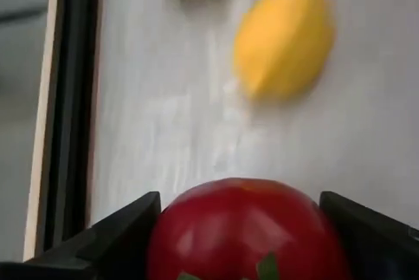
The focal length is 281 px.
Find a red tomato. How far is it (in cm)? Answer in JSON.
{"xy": [239, 242], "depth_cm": 6.9}
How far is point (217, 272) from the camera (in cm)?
6.8
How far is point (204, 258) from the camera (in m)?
0.07
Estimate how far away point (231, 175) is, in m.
0.17
